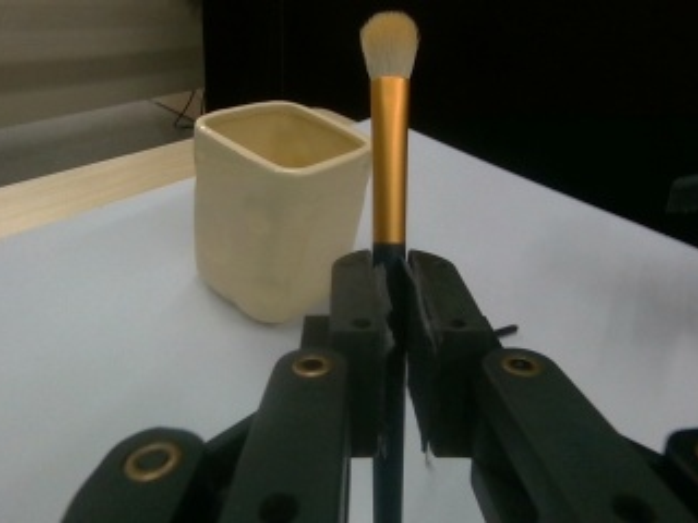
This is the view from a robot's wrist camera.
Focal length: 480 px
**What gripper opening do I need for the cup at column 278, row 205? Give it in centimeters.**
10

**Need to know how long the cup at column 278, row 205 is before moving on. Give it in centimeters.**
14

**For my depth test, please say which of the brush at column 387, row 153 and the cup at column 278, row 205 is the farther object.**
cup

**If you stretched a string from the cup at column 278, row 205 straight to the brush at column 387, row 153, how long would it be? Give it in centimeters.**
16

